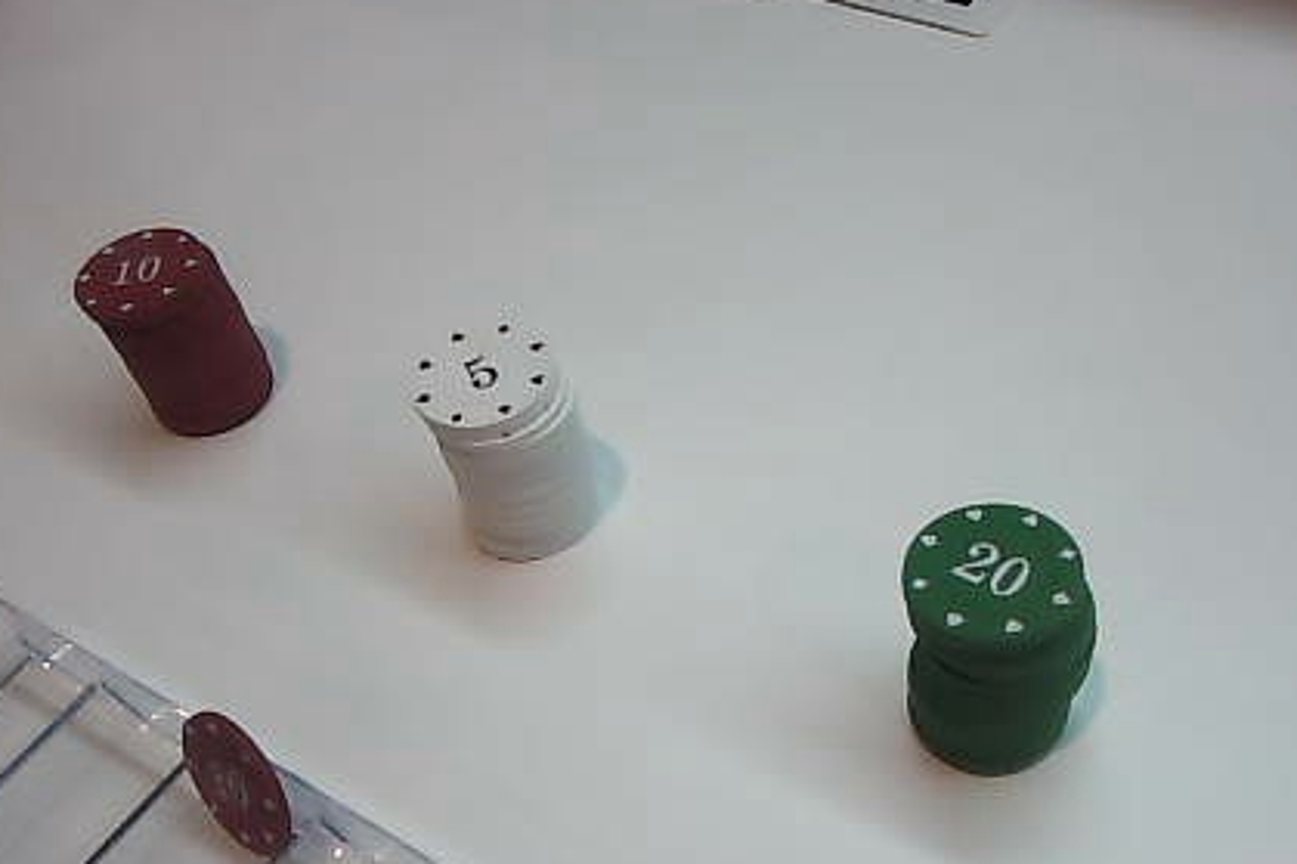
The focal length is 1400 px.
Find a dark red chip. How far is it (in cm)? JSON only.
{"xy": [236, 781], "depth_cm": 33.6}
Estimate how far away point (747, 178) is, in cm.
48.4
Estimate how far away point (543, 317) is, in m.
0.456
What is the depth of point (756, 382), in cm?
42.5
